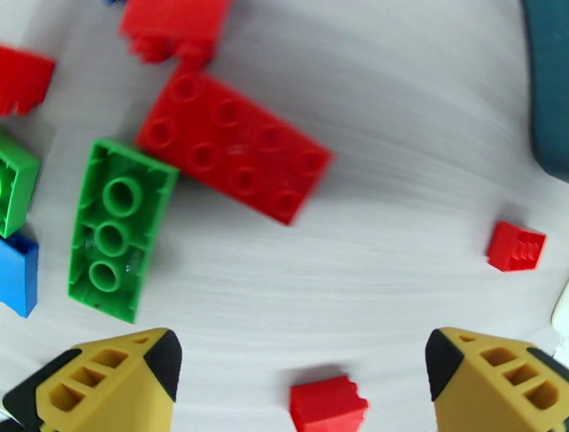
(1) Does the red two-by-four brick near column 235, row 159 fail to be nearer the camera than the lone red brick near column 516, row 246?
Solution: no
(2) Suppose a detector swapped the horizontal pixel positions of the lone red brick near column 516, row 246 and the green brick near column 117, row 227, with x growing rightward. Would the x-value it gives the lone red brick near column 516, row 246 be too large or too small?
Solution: too small
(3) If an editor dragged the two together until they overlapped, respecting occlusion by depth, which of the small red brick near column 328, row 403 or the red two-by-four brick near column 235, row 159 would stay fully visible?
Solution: the red two-by-four brick
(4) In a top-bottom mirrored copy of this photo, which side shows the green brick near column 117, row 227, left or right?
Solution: left
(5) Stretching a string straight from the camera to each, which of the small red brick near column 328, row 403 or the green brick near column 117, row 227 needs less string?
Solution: the green brick
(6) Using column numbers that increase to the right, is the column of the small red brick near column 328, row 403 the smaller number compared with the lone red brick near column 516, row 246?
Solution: yes
